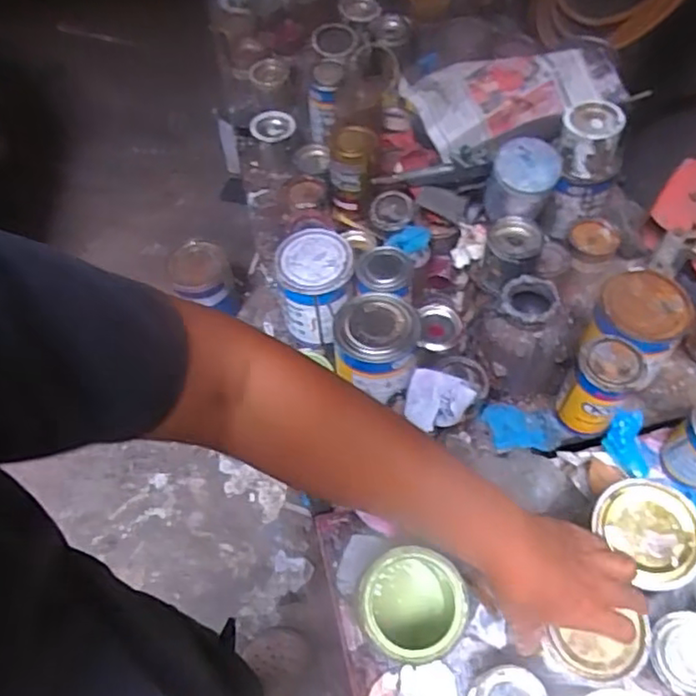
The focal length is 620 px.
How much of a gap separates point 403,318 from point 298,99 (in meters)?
0.59

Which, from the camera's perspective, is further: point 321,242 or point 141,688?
point 321,242

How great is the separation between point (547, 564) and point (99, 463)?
1324 millimetres

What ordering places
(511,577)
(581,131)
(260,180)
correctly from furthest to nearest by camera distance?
(260,180)
(581,131)
(511,577)

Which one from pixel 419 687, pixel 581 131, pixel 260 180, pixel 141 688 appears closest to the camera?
pixel 141 688

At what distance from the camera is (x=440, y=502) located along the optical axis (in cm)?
44.0

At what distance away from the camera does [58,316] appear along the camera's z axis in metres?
0.28

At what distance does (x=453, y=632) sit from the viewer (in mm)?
589

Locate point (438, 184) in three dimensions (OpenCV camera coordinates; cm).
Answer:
(13.2, -23.8, 89.8)

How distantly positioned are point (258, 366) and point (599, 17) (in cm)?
119.9

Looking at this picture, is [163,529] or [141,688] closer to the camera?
[141,688]

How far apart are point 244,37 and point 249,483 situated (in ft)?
3.25

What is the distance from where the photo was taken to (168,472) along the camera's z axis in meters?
1.53

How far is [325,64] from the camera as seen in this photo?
1006 millimetres

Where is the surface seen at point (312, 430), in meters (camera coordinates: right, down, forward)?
(-0.023, 0.052, 0.392)

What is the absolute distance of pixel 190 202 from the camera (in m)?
2.02

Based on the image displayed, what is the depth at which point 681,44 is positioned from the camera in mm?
1260

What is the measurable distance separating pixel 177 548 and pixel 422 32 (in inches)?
46.33

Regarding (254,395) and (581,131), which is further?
(581,131)

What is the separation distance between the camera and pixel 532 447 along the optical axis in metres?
0.78

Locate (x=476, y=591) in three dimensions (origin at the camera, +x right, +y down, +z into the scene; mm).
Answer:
(148, 280, 711)

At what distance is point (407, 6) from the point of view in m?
1.07

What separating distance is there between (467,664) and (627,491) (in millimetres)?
263
